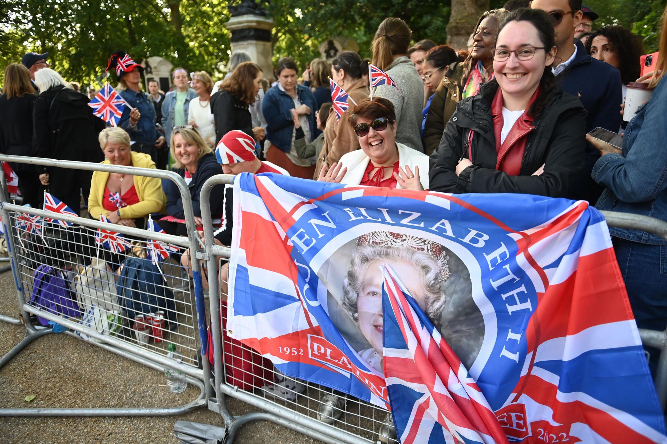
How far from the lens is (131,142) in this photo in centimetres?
679

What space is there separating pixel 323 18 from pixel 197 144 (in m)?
13.0

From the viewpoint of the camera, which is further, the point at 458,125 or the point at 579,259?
the point at 458,125

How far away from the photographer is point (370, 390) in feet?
7.61

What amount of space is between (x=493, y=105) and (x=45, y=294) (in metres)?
3.81

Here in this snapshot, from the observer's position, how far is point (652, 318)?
6.74 feet

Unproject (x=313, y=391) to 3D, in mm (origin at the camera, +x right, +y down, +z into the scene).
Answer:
(-135, 1157, 3244)

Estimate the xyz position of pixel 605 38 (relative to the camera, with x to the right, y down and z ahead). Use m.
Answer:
(2.53, -1.70, 4.43)

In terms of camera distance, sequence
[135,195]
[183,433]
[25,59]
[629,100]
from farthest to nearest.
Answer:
[25,59]
[135,195]
[183,433]
[629,100]

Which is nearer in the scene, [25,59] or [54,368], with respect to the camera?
[54,368]

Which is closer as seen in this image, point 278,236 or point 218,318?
point 278,236

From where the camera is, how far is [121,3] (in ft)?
74.4

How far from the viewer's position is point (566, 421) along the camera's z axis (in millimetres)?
1928

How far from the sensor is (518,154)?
7.53 ft

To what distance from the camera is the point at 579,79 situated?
265 cm

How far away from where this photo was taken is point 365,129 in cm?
322

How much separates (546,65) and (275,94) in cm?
455

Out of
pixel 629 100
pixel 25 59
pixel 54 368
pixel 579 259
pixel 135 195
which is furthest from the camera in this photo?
pixel 25 59

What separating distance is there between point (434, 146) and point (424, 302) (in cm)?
229

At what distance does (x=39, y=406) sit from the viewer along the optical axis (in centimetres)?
321

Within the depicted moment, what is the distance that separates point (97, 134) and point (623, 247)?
19.4 ft

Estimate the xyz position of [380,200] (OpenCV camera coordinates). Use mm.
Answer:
(205, -97, 2098)

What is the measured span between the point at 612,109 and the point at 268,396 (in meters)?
2.75
